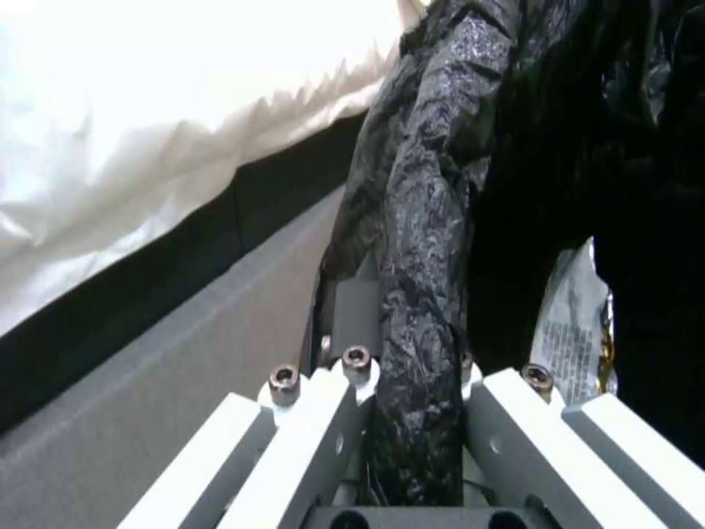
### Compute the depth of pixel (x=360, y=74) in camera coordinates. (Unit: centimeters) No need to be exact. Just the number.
64

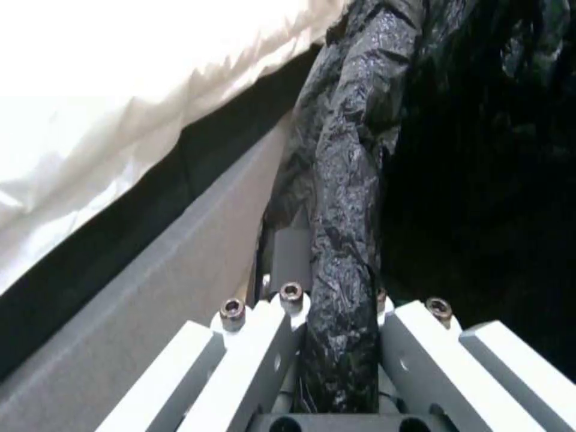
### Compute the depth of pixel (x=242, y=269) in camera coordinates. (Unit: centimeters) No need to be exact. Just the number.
66

